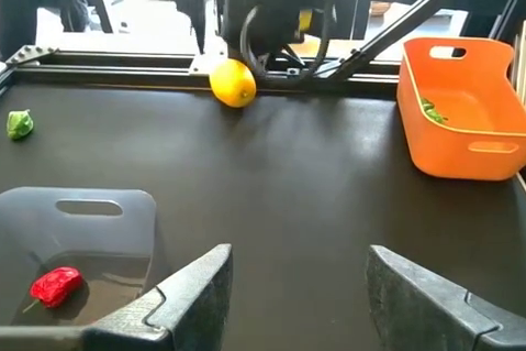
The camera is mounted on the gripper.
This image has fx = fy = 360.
### Select the object farther from the gripper's fingertips: the red pepper or the orange basket at x=488, y=139.
orange basket

### In terms of the image's left and right, which way does the red pepper go to reach the lemon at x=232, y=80?
right

### Relative to where the lemon is, is the red pepper closer to the lens or farther from it?
closer

### Can you tell me whether the gripper should move up or down in the image to get away from the lemon?
down

